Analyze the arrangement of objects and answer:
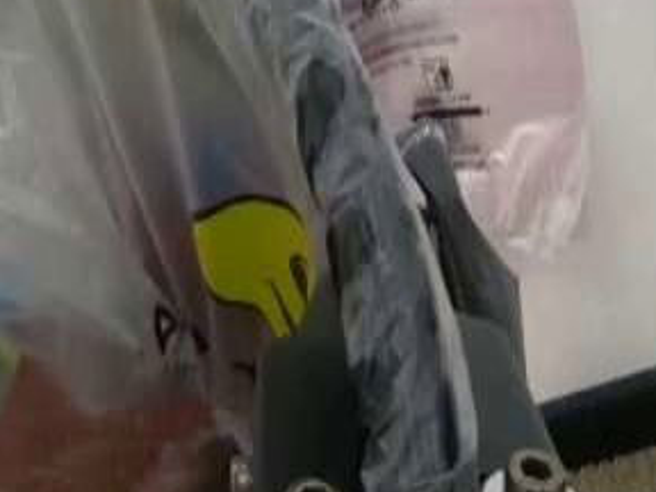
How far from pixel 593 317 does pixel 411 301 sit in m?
0.42

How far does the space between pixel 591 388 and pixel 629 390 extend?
0.02 meters

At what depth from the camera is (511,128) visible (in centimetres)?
35.7

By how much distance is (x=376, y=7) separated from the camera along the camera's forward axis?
1.197 ft

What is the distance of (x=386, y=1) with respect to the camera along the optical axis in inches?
14.28

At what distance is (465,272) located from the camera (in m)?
0.12

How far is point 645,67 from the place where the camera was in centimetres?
41.1

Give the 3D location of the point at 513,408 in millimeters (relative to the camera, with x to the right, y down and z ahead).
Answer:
(25, 16, 99)

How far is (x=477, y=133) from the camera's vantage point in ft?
1.21

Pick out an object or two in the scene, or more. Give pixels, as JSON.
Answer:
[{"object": "bin", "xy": [242, 3]}]

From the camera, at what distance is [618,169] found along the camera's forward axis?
1.429 feet

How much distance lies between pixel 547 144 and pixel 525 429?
0.27 meters

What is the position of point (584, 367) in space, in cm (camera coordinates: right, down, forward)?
(16.9, 6.1, 49.7)

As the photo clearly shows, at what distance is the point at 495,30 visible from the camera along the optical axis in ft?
1.11
